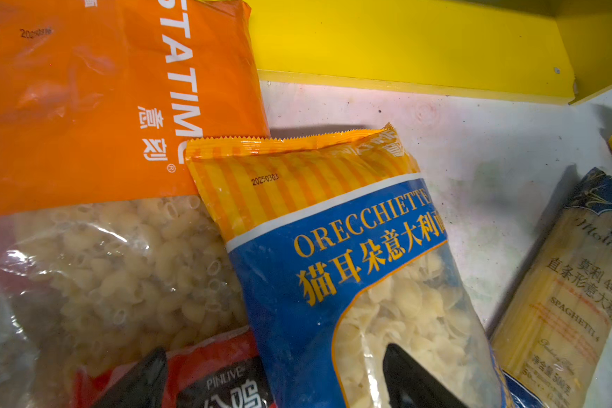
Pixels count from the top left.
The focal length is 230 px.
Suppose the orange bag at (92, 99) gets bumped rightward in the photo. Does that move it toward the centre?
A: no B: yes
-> B
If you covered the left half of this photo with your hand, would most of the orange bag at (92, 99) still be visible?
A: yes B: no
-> B
